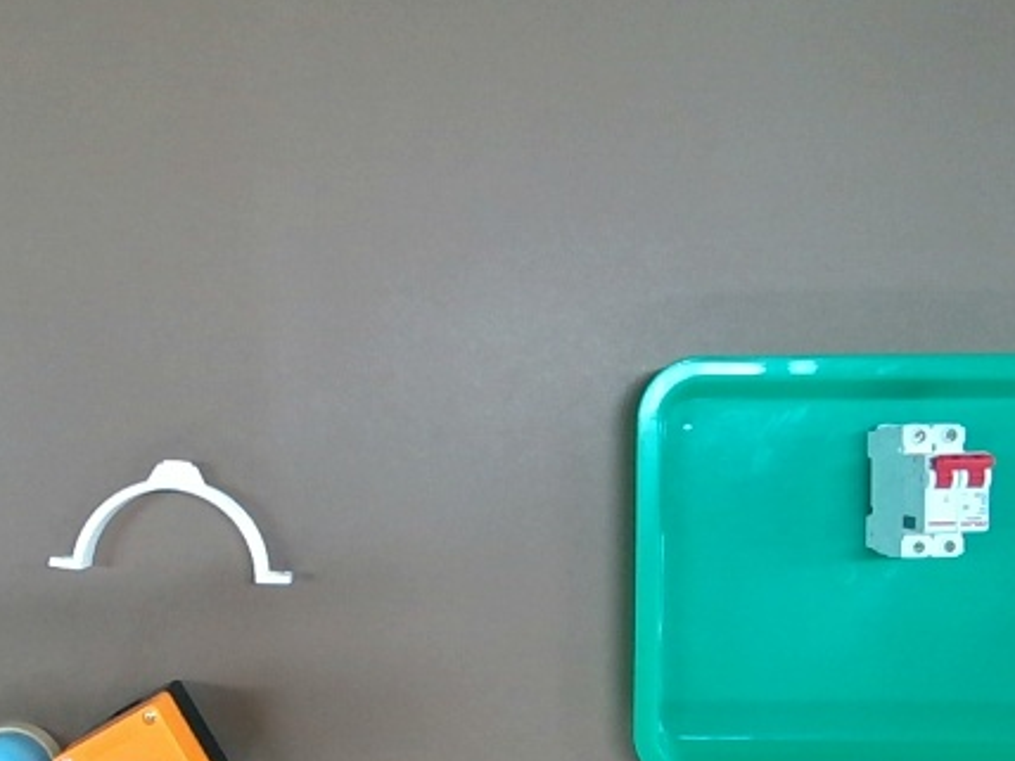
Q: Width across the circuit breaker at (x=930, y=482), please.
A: 63 mm
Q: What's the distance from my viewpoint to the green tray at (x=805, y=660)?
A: 577 mm
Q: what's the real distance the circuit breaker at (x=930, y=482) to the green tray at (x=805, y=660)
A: 138 mm
